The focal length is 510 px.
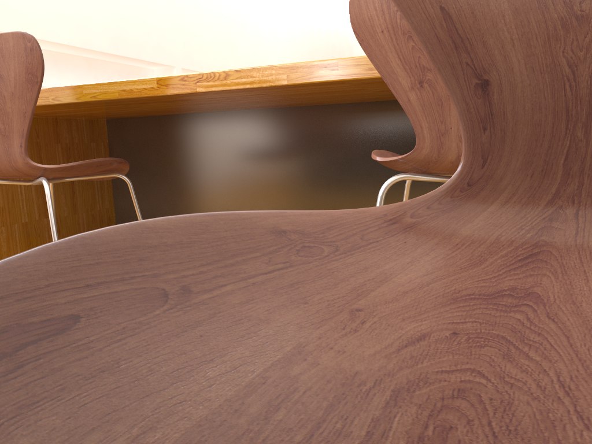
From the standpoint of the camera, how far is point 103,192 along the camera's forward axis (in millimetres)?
2286

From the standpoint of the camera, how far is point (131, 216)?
232cm

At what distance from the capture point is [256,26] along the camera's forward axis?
5.47 meters

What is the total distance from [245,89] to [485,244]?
3.61 ft

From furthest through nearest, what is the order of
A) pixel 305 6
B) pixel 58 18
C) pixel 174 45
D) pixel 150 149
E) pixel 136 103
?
pixel 305 6 → pixel 174 45 → pixel 58 18 → pixel 150 149 → pixel 136 103

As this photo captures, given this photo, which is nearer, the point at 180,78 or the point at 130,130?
the point at 180,78

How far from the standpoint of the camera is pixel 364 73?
113cm

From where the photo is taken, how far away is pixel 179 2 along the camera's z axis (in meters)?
4.15

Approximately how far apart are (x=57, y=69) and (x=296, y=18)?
394 cm

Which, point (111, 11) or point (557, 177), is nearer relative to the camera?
point (557, 177)

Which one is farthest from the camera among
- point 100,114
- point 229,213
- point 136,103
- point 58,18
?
point 58,18

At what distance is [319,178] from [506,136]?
5.66 ft

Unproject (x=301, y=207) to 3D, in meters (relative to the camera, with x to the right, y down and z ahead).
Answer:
(0.02, -0.06, 2.02)

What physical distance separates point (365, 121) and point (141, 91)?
844 millimetres

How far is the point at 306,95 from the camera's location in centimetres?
148

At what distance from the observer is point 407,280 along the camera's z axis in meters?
0.21

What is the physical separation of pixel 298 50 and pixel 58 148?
16.6 ft

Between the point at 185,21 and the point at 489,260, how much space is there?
4.47m

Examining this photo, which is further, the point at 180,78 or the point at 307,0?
the point at 307,0

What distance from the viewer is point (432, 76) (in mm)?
809

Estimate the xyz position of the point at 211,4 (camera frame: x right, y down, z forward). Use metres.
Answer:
(-0.76, -1.96, 4.62)

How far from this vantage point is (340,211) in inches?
10.3

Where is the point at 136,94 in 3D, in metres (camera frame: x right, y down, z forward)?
(-0.42, -0.34, 1.35)
